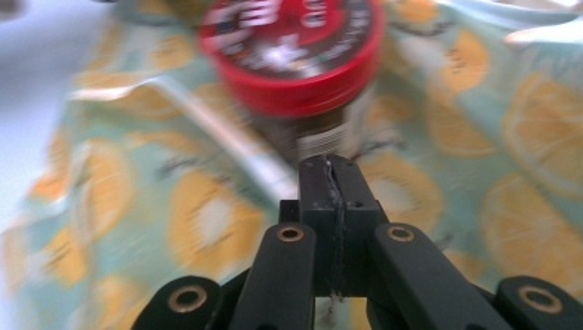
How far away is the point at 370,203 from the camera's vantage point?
80mm

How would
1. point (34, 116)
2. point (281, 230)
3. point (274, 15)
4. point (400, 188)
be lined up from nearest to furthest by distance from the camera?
point (281, 230)
point (274, 15)
point (400, 188)
point (34, 116)

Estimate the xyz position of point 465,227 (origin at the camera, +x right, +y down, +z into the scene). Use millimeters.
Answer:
(72, 26, 131)

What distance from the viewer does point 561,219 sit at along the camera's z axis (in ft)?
0.406

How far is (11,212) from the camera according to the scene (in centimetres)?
17.4

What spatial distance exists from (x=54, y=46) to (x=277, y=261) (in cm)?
26.2

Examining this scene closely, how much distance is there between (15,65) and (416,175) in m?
0.273

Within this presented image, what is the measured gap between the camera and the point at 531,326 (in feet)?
0.161

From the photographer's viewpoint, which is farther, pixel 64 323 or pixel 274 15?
pixel 64 323

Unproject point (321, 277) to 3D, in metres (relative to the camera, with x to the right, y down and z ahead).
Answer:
(0.007, 0.027, 0.078)

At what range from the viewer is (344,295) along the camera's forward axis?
0.078m

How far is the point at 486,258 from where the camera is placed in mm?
124

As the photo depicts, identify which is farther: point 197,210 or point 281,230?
point 197,210

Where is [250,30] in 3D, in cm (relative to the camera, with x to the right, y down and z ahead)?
(-1.4, -4.6, 11.1)

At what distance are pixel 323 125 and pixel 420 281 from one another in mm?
73

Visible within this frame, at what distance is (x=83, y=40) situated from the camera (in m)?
0.235

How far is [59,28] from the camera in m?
0.243

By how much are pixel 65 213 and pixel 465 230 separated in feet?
0.607

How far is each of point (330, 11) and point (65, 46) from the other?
216 millimetres

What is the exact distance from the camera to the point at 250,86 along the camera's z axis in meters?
0.105

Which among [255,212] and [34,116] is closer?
[255,212]

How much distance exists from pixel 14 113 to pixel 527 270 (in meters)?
0.289

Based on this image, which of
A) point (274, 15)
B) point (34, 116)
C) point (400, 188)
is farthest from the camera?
point (34, 116)
